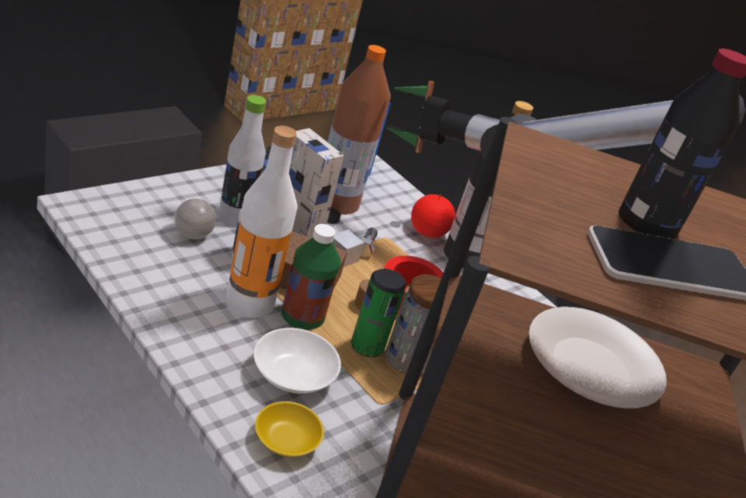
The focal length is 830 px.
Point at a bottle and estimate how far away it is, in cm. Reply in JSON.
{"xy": [264, 233], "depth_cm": 116.1}
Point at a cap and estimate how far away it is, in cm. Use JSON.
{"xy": [333, 216], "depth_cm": 150.4}
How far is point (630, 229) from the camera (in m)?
0.81
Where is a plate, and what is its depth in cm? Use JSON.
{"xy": [597, 357], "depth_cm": 99.1}
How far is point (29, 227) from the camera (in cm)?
254.4
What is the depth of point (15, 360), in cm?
211.3
